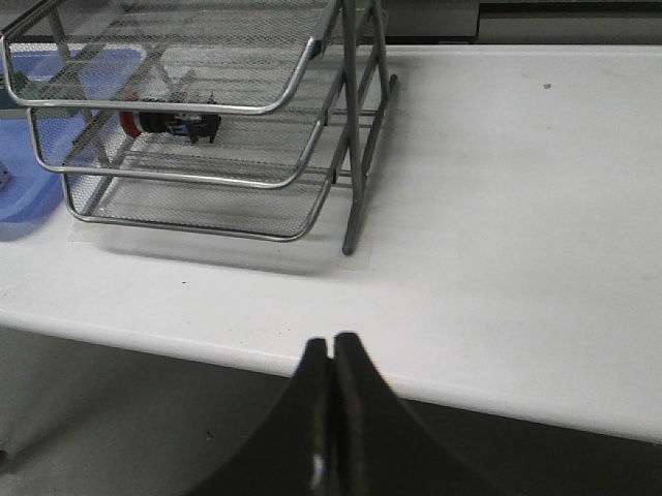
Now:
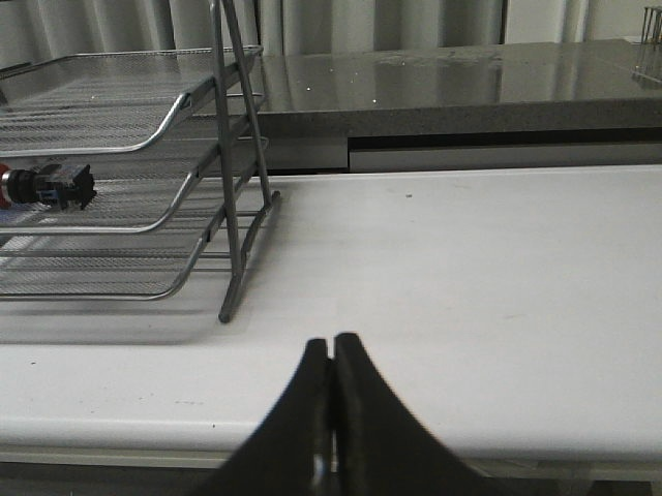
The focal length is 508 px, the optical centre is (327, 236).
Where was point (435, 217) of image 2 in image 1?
[577, 123]
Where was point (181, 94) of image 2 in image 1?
[310, 37]
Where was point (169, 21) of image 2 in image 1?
out of view
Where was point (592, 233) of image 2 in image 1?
out of view
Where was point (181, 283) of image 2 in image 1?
[308, 229]
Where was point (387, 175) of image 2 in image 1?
[523, 49]
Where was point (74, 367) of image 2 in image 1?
[219, 291]
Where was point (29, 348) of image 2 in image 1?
[177, 265]
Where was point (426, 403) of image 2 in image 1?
[545, 375]
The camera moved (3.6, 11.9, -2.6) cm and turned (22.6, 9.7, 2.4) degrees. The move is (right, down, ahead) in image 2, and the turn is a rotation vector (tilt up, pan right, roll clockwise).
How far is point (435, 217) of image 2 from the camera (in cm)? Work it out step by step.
In image 1: (577, 123)
Lens distortion: small
Corrected for the turn = (577, 123) rotated by (-22.6, -9.7, -2.4) degrees = (474, 319)
Disparity in y = 319 − 217 = 102 px
Pixels from centre = 319 − 236 = 83 px
Depth = (focal length × move down − pixels from centre × move ahead) ÷ disparity = (508 × 11.9 − 83 × (-2.6)) ÷ 102 = (6045.2 − (-215.8)) ÷ 102 = 6261 ÷ 102 = 61.4 cm
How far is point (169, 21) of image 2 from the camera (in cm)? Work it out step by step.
In image 1: out of view, so can't triangulate
Depth by eye ≈ 129.4 cm
